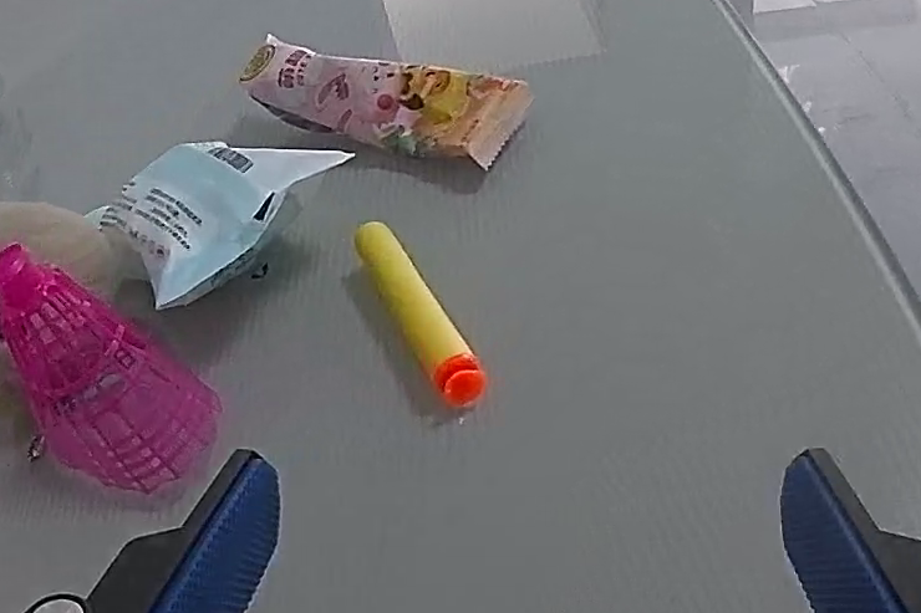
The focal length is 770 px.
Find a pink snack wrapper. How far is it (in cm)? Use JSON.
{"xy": [403, 107], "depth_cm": 26.9}
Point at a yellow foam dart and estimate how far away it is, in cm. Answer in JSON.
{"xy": [425, 326], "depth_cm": 20.0}
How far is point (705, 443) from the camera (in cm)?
17.7
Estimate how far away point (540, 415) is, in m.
0.191
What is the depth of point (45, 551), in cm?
18.2
